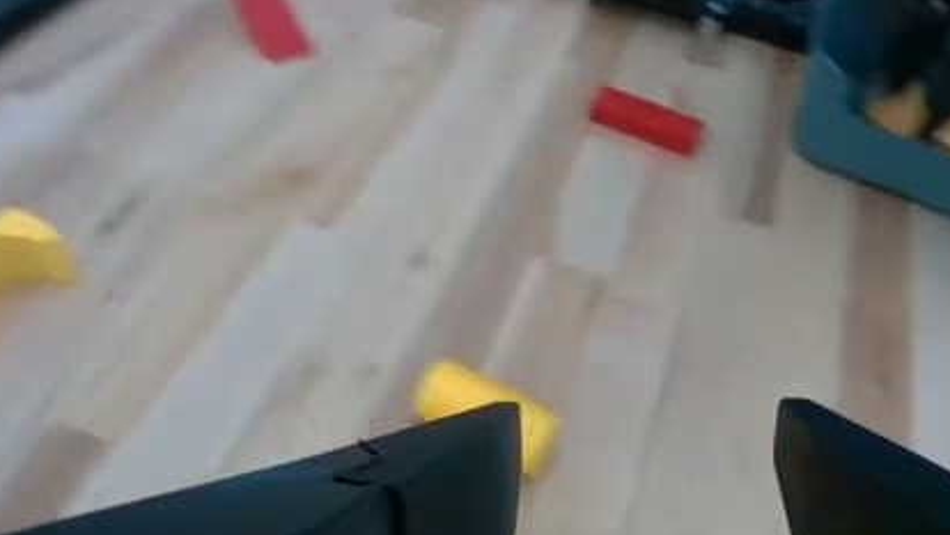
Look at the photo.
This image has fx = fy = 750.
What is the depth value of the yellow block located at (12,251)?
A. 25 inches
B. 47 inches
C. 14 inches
C
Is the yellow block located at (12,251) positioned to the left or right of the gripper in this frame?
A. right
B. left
B
